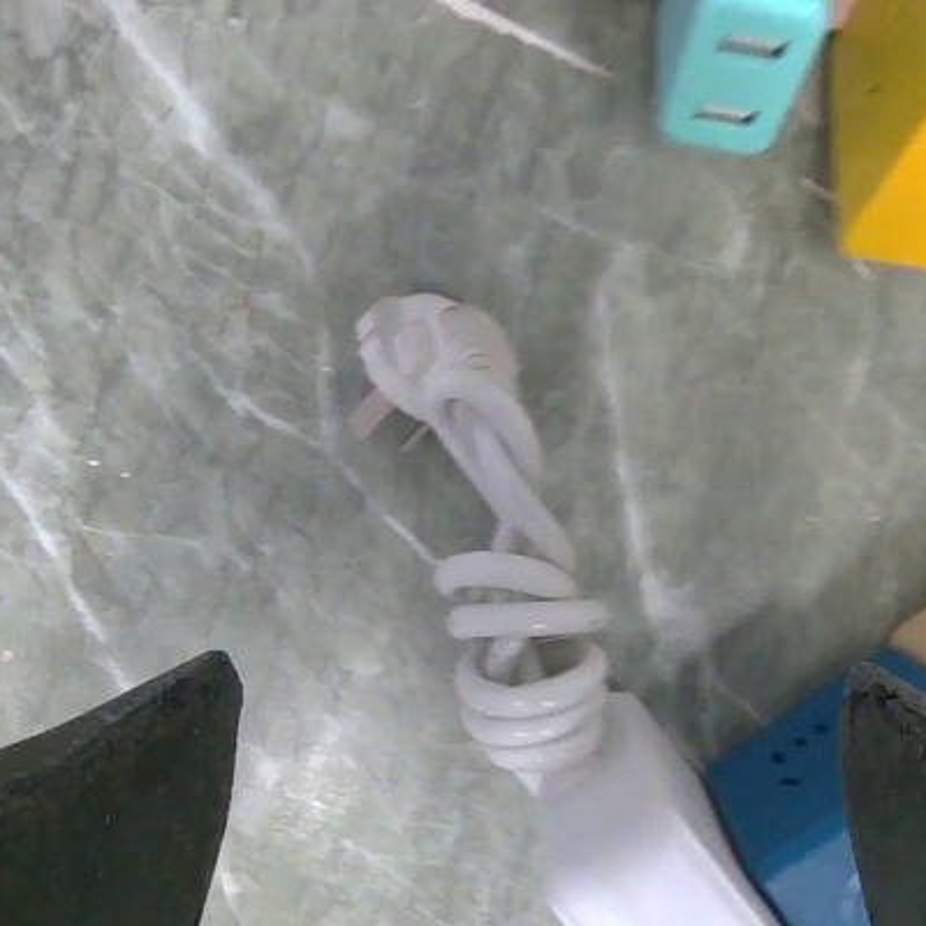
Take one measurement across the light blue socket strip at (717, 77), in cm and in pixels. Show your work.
True size ≈ 3.0 cm
Edge pixels: (658, 77), (804, 77)
Size in pixels = 804 − 658 = 146 px
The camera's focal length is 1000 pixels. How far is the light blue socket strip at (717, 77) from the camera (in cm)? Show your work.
Depth = focal length × true size / size in pixels = 1000 × 3.0 / 146 = 20.5 cm
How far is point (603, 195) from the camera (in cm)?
24.6
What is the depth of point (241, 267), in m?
0.24
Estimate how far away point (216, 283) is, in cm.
23.6
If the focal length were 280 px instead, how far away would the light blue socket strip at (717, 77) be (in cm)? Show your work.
Depth = focal length × true size / size in pixels = 280 × 3.0 / 146 = 5.8 cm
